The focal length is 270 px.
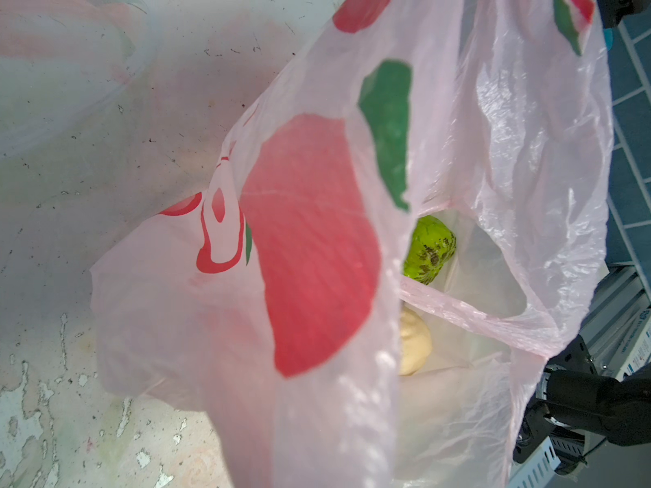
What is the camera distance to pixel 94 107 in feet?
0.774

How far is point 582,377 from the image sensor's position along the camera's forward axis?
0.358 meters

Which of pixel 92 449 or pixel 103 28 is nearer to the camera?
pixel 92 449

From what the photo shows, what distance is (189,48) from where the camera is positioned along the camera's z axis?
28.6 centimetres

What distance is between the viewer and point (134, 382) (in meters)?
0.201

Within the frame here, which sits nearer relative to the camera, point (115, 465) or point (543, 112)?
point (543, 112)

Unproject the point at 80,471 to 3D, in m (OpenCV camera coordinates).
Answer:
(-0.194, 0.168, 0.181)

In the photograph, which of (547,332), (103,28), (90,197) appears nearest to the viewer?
(547,332)

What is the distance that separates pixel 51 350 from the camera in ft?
0.621

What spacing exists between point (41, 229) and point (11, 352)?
0.306 ft

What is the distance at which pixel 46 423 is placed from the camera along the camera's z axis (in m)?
0.179

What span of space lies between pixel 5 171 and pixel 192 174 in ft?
0.475

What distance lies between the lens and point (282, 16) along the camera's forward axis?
1.126 ft

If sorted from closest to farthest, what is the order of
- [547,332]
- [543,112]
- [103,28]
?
[543,112]
[547,332]
[103,28]

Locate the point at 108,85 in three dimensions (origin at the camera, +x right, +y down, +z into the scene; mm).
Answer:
(-205, -139, 245)

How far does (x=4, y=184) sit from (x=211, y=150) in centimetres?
16.9

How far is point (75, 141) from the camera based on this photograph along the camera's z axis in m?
0.224

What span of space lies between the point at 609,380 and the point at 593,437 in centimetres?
15.8

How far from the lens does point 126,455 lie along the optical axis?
0.645 feet

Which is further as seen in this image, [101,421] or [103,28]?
[103,28]

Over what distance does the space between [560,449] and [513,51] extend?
0.488 m

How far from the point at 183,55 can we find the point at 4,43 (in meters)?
0.144

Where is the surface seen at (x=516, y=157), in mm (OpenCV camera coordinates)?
(100, -42, 164)
